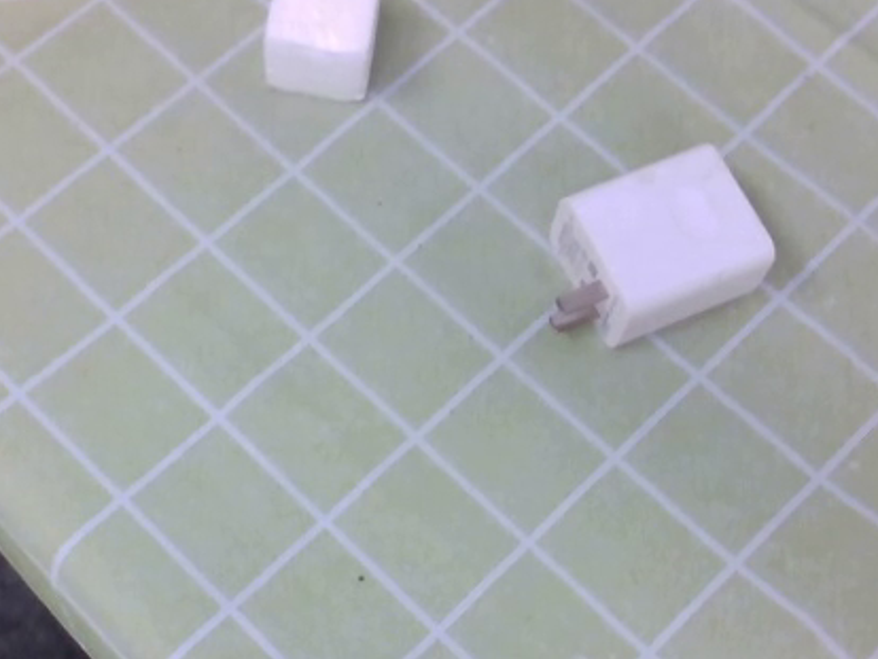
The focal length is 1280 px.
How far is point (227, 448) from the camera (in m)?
0.394
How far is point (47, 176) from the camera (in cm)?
42.3
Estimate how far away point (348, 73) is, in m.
0.419
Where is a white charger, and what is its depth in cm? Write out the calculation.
Position in the image: (666, 242)
Edges: (621, 178), (677, 320)
Size in the image = √((677 − 621)² + (320 − 178)²) = 153 px
Actual size ≈ 4.7 cm
Depth = focal length × actual size ÷ size in the image = 1280 × 4.7 ÷ 153 = 39.3 cm
